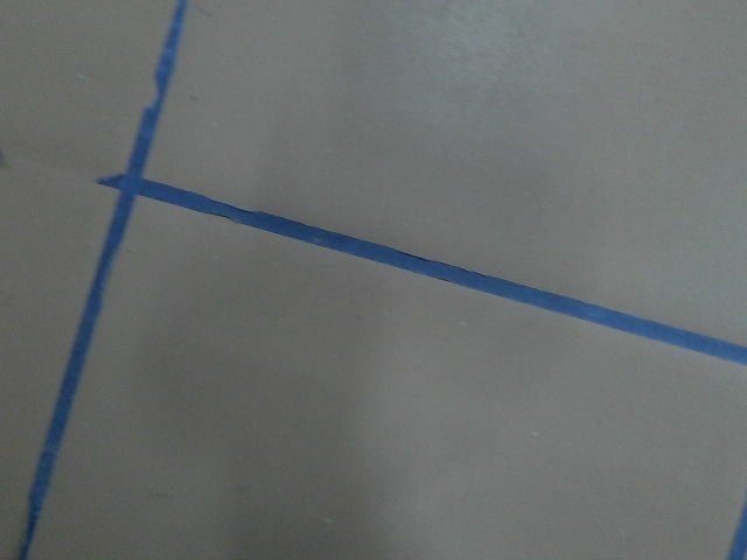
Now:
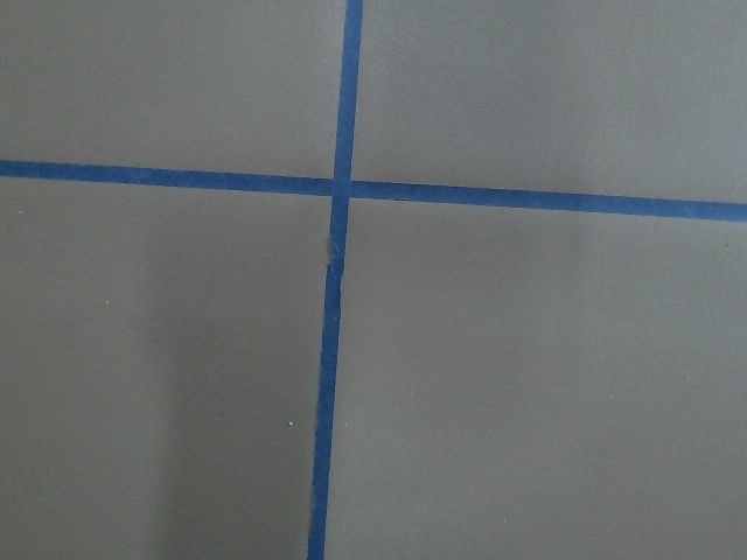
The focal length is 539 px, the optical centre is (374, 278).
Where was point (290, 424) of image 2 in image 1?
out of view
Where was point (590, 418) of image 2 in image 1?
out of view
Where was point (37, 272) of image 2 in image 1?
[467, 386]
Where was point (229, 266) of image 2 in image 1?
[661, 419]
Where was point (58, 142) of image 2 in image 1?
[515, 260]
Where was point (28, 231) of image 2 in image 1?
[465, 342]
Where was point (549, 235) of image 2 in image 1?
out of view
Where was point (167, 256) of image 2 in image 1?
[602, 396]
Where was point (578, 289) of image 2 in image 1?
out of view
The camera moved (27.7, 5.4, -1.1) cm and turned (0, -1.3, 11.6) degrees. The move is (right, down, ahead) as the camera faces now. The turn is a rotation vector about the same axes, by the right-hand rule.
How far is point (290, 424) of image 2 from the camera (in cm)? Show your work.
In image 1: out of view, so can't triangulate
Depth by eye ~ 32.4 cm
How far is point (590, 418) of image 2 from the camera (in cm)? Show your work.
In image 1: out of view, so can't triangulate
Depth by eye ~ 31.9 cm
